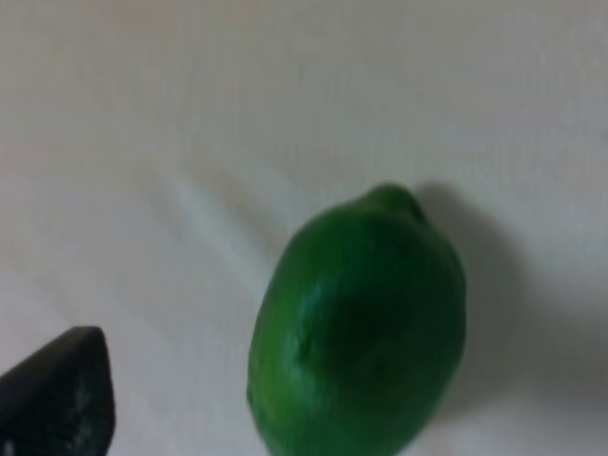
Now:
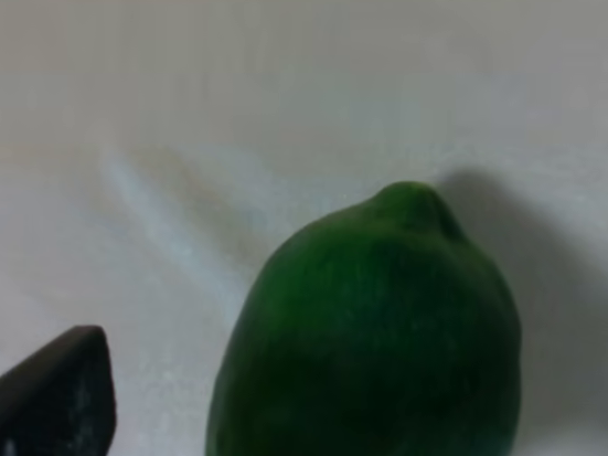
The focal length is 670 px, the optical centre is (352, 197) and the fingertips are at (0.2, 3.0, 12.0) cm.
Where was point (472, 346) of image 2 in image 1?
[436, 281]
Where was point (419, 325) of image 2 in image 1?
[399, 266]
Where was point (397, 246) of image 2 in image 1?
[384, 217]
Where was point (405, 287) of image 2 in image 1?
[389, 242]
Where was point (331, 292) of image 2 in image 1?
[341, 243]
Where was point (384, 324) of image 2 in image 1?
[376, 263]
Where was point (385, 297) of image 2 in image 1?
[375, 249]
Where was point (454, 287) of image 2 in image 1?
[422, 245]
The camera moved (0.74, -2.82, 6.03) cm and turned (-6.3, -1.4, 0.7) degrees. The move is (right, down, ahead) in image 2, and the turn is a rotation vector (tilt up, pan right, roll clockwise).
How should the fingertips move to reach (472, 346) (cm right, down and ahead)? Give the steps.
Same point in image 1: (436, 281)
Lens distortion: small
Corrected for the turn = (436, 281) rotated by (6.3, 1.4, -0.7) degrees = (453, 206)
Shift in y = 206 − 346 = -140 px
Pixels from centre = 206 − 197 = 9 px
Depth = (focal length × move down − pixels from centre × move ahead) ÷ shift = (670 × (-2.82) − 9 × 6.03) ÷ (-140) = (-1889.4 − 54.27) ÷ (-140) = -1943.67 ÷ (-140) = 13.9 cm
Right of the camera = (x − centre x) × depth ÷ focal length = (472 − 352) × 13.9 ÷ 670 = 2.5 cm
Down from the camera = (y − centre y) × depth ÷ focal length = (346 − 197) × 13.9 ÷ 670 = 3.1 cm
Offset = (right, down, depth) − fingertips = (2.5, 3.1, 13.9) − (0.2, 3.0, 12.0) = (2.3, 0.1, 1.9) cm
Between the fingers? no
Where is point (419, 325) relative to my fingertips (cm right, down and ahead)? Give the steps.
Same point in image 1: (399, 266)
Lens distortion: small
Corrected for the turn = (399, 266) rotated by (6.3, 1.4, -0.7) degrees = (416, 191)
Shift in y = 191 − 325 = -134 px
Pixels from centre = 191 − 197 = -6 px
Depth = (focal length × move down − pixels from centre × move ahead) ÷ shift = (670 × (-2.82) − (-6) × 6.03) ÷ (-134) = (-1889.4 − (-36.18)) ÷ (-134) = -1853.22 ÷ (-134) = 13.8 cm
Right of the camera = (x − centre x) × depth ÷ focal length = (419 − 352) × 13.8 ÷ 670 = 1.4 cm
Down from the camera = (y − centre y) × depth ÷ focal length = (325 − 197) × 13.8 ÷ 670 = 2.6 cm
Offset = (right, down, depth) − fingertips = (1.4, 2.6, 13.8) − (0.2, 3.0, 12.0) = (1.2, -0.4, 1.8) cm
Between the fingers? no
